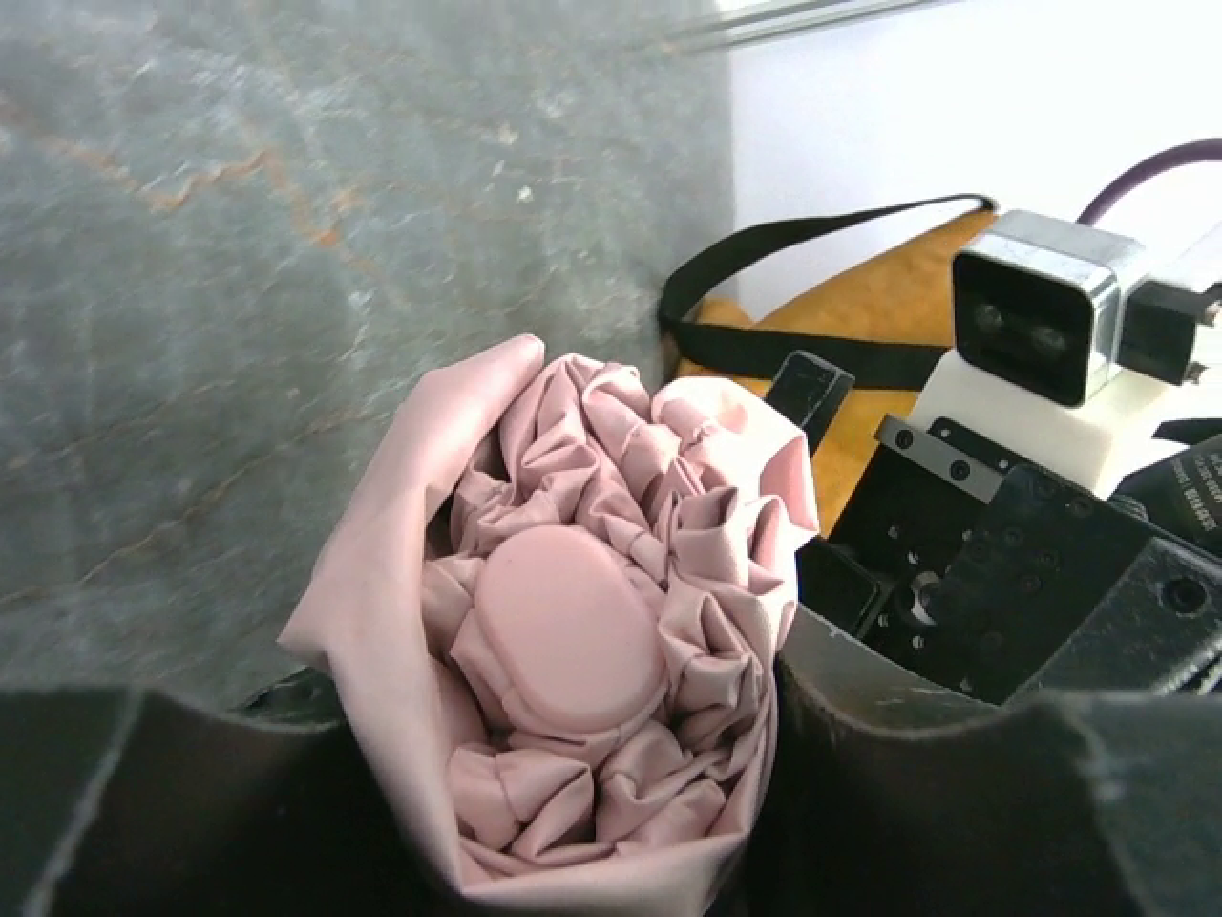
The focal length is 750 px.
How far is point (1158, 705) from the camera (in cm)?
3.4
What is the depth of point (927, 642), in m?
0.195
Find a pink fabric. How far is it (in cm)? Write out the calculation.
Location: (548, 667)
Edge pixels: (314, 577), (771, 679)
Apparent size = √((771 - 314)² + (679 - 577)²) = 468 px
Real size ≈ 5.3 cm
Depth = focal length · real size / apparent size = 750 · 5.3 / 468 = 8.5 cm
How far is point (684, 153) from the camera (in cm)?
58.6
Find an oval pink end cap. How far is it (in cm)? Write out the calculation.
Location: (566, 621)
Edge pixels: (514, 536), (625, 718)
Apparent size = √((625 - 514)² + (718 - 536)²) = 213 px
Real size ≈ 2.6 cm
Depth = focal length · real size / apparent size = 750 · 2.6 / 213 = 9.2 cm
